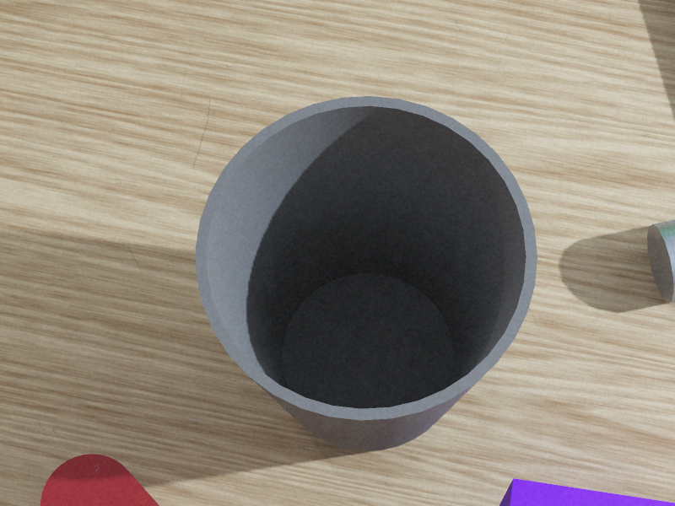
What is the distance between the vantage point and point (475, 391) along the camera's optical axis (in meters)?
0.49

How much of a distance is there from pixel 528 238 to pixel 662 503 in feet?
0.30

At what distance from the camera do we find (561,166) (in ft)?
1.69

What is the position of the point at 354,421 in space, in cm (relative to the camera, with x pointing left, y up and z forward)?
(-0.4, -4.3, 37.8)

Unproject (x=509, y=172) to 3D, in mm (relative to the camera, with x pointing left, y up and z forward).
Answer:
(-46, 22, 394)

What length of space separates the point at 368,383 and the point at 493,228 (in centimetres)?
9.4

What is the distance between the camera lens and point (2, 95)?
1.732 feet

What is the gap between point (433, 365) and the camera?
0.49 m

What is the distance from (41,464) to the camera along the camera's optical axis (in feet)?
1.59

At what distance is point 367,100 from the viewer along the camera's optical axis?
40.2 centimetres

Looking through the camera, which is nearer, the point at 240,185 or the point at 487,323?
the point at 240,185

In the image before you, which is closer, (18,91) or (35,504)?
(35,504)

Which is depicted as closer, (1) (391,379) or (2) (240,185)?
(2) (240,185)

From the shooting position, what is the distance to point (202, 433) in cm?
48.7

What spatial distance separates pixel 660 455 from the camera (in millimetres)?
481

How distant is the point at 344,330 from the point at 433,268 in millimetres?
39

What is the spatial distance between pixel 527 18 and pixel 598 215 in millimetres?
79
